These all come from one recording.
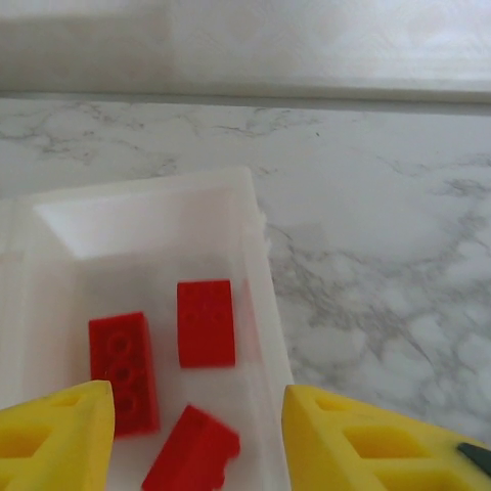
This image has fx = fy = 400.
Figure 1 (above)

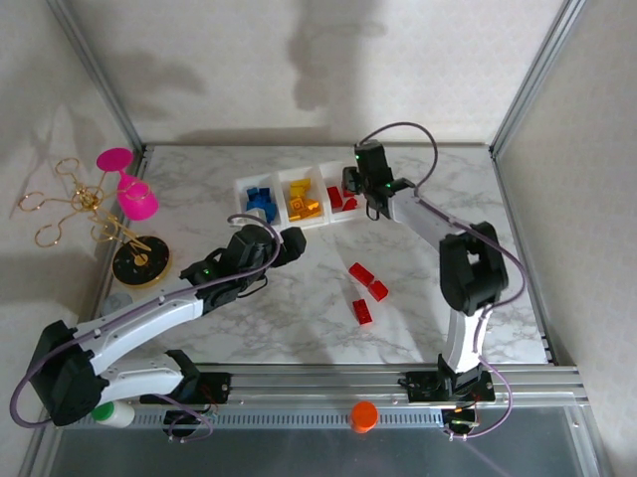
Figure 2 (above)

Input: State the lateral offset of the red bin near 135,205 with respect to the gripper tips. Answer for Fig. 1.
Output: 3.4 centimetres to the left
